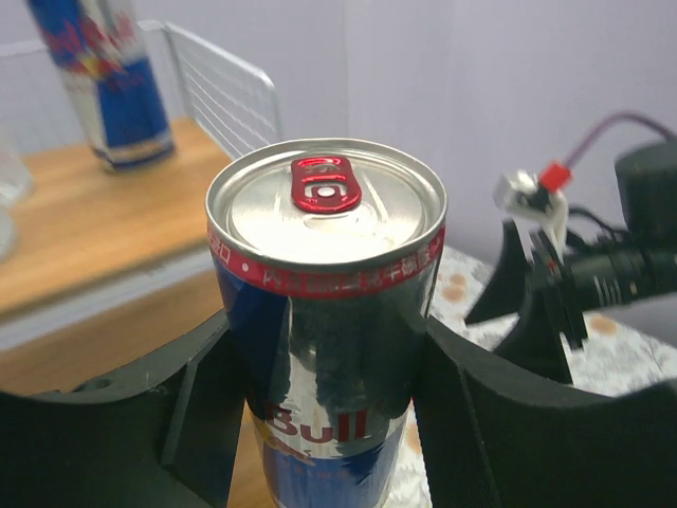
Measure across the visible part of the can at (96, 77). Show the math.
True size: about 5.0 cm
Edges: (68, 90), (147, 56)
Size in pixels = sqrt((147 - 68)^2 + (90 - 56)^2) = 86 px
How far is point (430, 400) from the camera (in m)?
0.10
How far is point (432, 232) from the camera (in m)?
0.08
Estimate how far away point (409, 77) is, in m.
0.77
